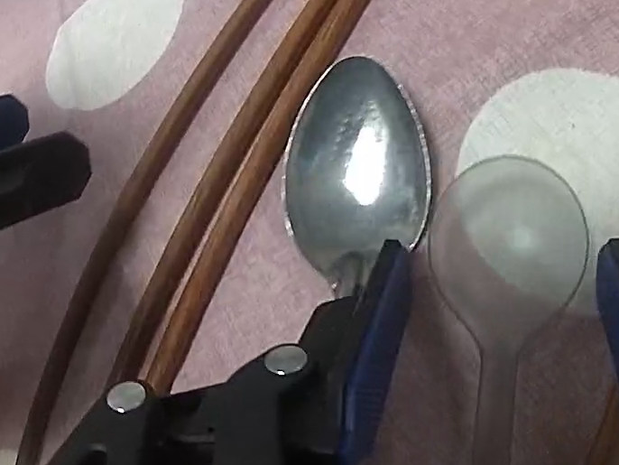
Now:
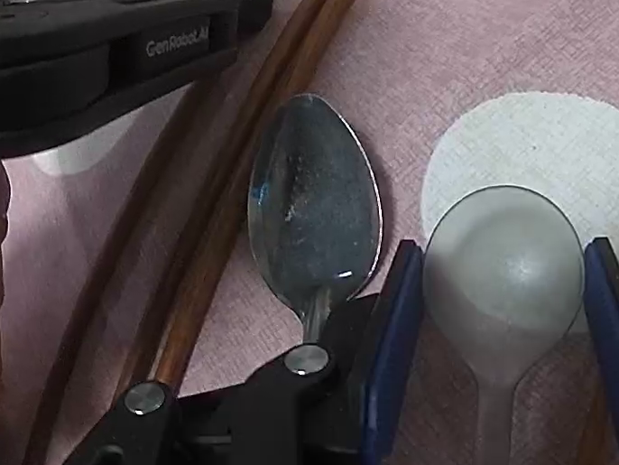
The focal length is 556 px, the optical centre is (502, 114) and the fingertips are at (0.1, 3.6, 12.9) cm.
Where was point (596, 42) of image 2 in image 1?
out of view
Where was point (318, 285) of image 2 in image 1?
[353, 246]
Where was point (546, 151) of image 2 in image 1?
[585, 131]
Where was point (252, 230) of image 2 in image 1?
[286, 185]
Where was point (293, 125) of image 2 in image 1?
[341, 83]
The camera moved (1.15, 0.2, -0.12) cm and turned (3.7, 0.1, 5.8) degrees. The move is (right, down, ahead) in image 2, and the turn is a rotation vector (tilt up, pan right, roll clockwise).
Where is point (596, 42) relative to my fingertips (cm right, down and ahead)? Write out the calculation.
Same point in image 1: out of view, so can't triangulate
Estimated depth ~ 17.7 cm
Right of the camera = (x - centre x) * depth / focal length = (596 - 502) * 17.7 / 556 = 3.0 cm
Down from the camera = (y - centre y) * depth / focal length = (42 - 114) * 17.7 / 556 = -2.3 cm
From the fingertips = (right, down, depth) - fingertips = (3.0, -2.3, 17.7) - (0.1, 3.6, 12.9) = (2.9, -5.9, 4.8) cm
Between the fingers? no
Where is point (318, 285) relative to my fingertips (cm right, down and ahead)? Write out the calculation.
Same point in image 1: (353, 246)
Lens distortion: too large to triangulate
Estimated depth ~ 12.5 cm
Right of the camera ~ -4.4 cm
Down from the camera ~ 4.1 cm
From the fingertips = (right, down, depth) - fingertips = (-4.4, 4.1, 12.5) - (0.1, 3.6, 12.9) = (-4.5, 0.5, -0.4) cm
Between the fingers? maybe
